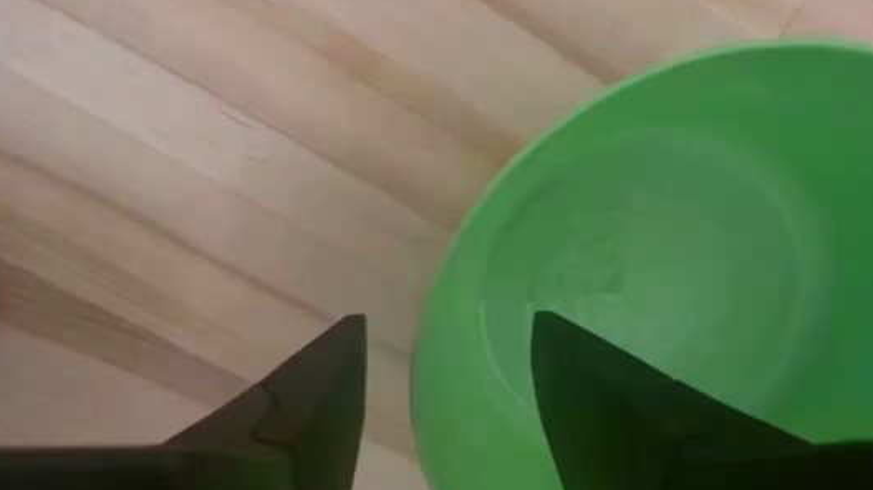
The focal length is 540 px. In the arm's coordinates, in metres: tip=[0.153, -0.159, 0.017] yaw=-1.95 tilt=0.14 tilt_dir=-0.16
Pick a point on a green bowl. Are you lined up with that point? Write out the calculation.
Green bowl: at (711, 220)
Going straight down, the gripper lands at: (448, 299)
Error right in the image ≈ 0.067 m
Error up in the image ≈ 0.018 m
Image right, in the arm's axes = (cos(yaw), sin(yaw)) = (cos(-1.95), sin(-1.95)) = (-0.370, -0.929)
Image up, in the arm's axes = (-sin(yaw), cos(yaw)) = (0.929, -0.370)
Move = error right * image right + error up * image up = 0.067 * (-0.370, -0.929) + 0.018 * (0.929, -0.370) = (-0.008, -0.069) m
New position = tip + move = (0.153, -0.159) + (-0.008, -0.069) = (0.145, -0.228) m
Distance to move = sqrt((-0.008)^2 + (-0.069)^2) = 0.069 m
Lined up (within 0.02 m)? 0.069 >= 0.02, so no
